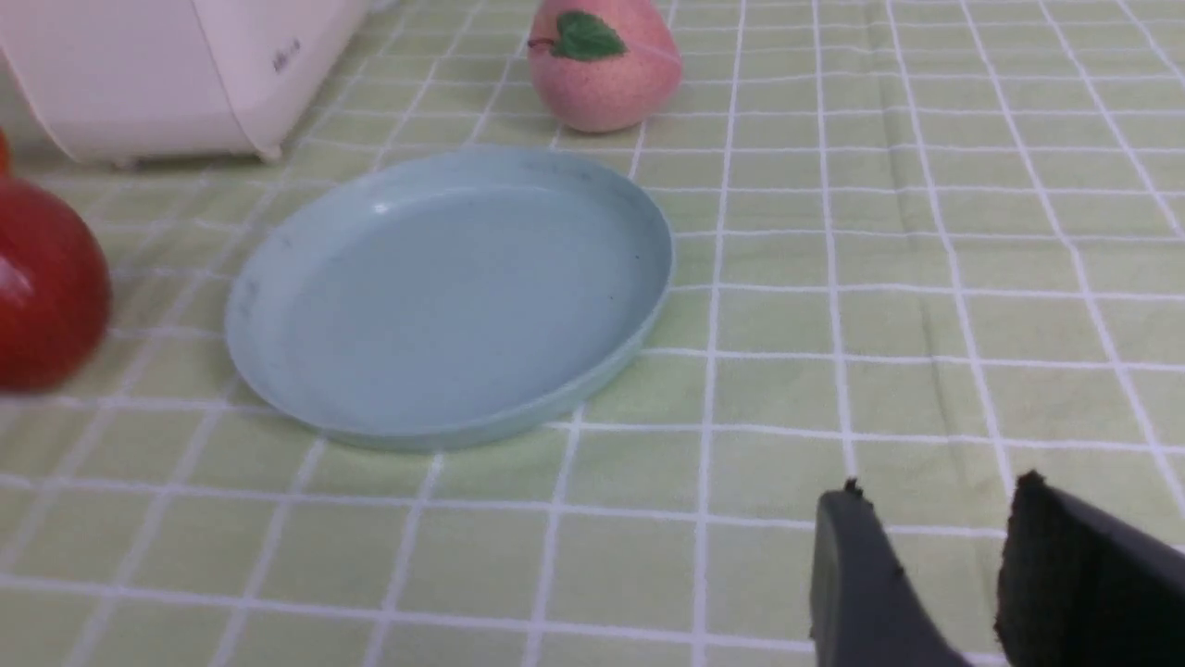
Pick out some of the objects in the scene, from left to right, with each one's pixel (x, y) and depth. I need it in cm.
1. red apple: [56, 291]; 32.8 cm
2. white plastic container: [124, 82]; 41.8 cm
3. light blue plate: [467, 297]; 36.2 cm
4. pink peach: [599, 66]; 41.5 cm

